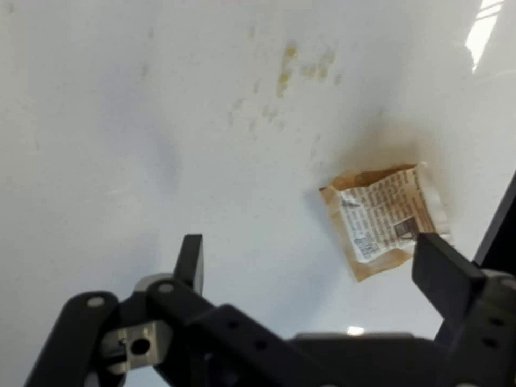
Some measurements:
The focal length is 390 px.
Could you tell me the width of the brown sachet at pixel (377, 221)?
Looks like 51 mm.
